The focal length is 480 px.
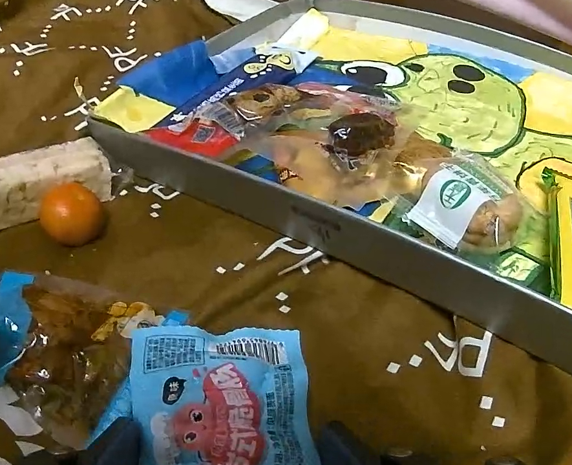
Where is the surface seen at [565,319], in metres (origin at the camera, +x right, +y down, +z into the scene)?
(0.099, 0.026, 0.147)

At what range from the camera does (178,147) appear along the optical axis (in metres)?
0.234

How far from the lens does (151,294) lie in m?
0.204

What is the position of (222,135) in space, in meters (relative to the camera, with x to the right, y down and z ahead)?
(-0.030, -0.048, 0.231)

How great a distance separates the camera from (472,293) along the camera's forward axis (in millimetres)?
173

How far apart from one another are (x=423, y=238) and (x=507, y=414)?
81mm

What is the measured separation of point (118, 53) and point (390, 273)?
11.04 inches

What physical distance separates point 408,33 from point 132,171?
258 mm

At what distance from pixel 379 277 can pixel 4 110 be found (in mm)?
269

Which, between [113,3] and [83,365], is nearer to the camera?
[83,365]

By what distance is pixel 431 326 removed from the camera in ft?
0.619

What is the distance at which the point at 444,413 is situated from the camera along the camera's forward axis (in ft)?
0.522

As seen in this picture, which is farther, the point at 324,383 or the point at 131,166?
the point at 131,166

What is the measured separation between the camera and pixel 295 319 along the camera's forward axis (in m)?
0.199

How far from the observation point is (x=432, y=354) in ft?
0.588

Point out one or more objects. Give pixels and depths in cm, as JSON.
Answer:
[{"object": "tray", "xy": [289, 213], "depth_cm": 21.2}, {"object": "red character", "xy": [225, 427], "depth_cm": 13.2}]

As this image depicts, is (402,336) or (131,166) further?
(131,166)

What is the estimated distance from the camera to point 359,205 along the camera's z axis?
0.717 feet
